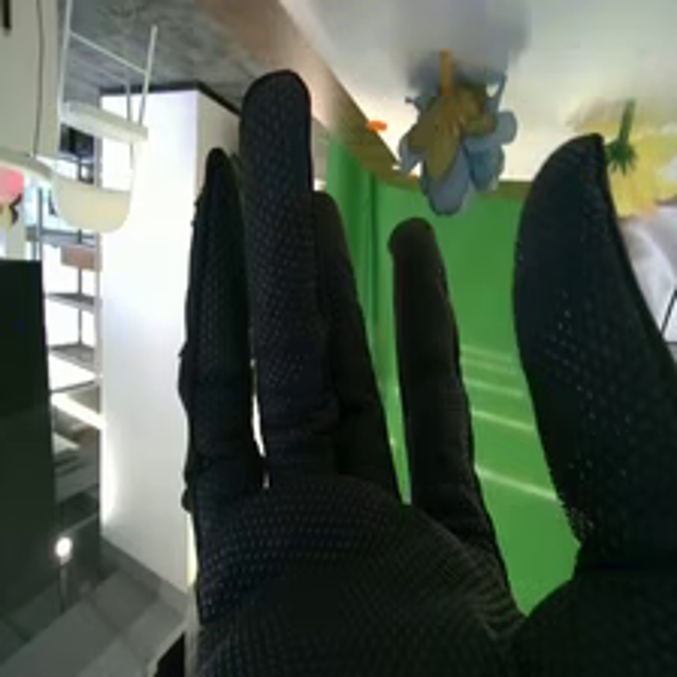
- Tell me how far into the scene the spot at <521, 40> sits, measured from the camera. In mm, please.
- about 113 mm
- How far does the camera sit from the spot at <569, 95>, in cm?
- about 13.7 cm
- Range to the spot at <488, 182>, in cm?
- about 12.8 cm
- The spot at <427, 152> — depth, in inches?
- about 5.1 in
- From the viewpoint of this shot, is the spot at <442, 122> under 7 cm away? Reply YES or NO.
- NO
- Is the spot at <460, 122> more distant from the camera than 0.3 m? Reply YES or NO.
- NO
